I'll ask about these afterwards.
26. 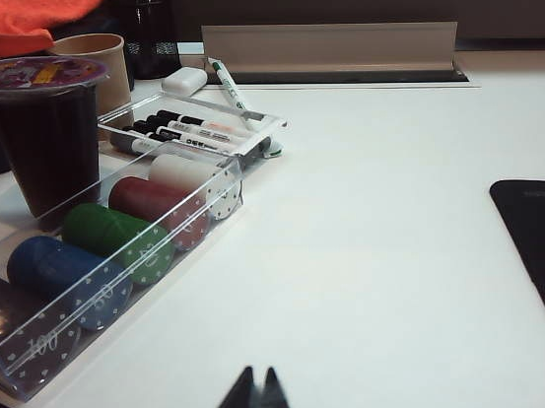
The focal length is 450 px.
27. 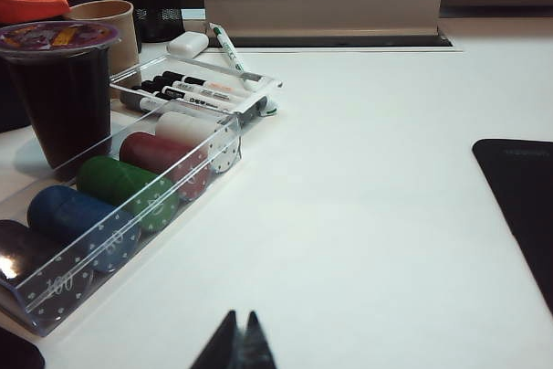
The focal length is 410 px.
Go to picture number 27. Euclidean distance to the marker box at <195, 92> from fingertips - 37cm.
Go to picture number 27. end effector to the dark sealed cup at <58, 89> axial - 22cm.
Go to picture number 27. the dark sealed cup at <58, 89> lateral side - Left.
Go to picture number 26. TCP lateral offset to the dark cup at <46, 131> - Left: 16cm.
